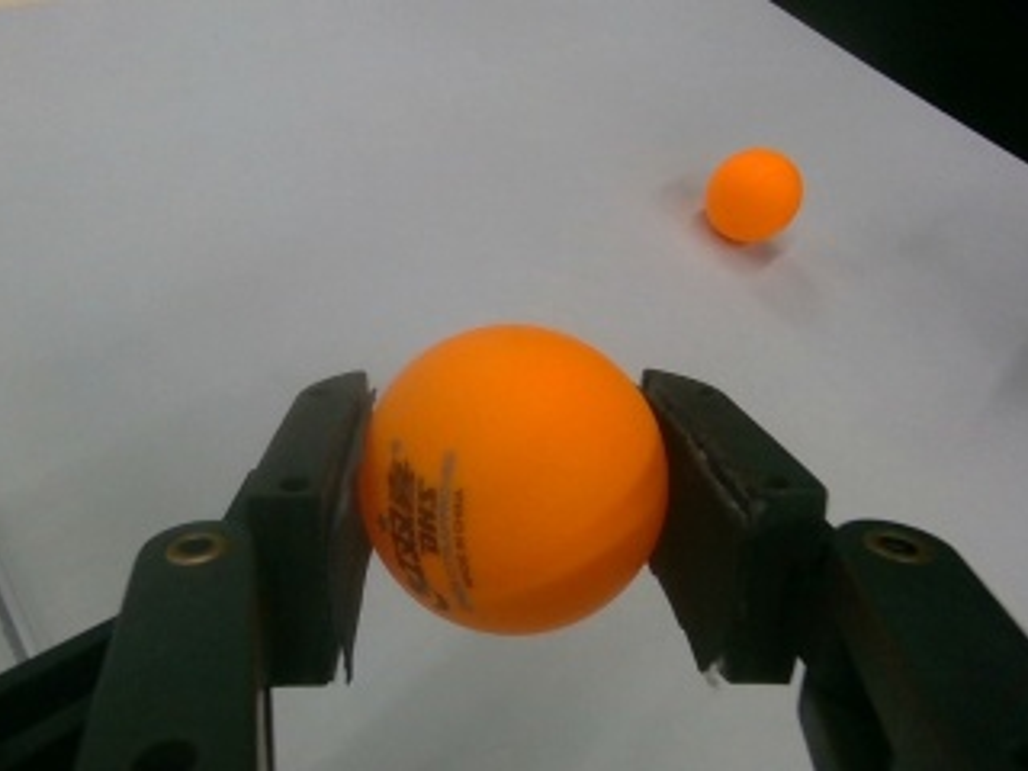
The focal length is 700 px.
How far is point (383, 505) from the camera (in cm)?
8.2
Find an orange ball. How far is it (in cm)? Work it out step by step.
Location: (756, 181)
Edge pixels: (722, 163), (786, 227)
Span in pixels = √((786 − 722)² + (227 − 163)²) = 91 px
Physical span ≈ 3.8 cm
Depth = focal length × physical span ÷ span in pixels = 700 × 3.8 ÷ 91 = 29.2 cm
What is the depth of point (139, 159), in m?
0.26
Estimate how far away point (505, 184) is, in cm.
30.5
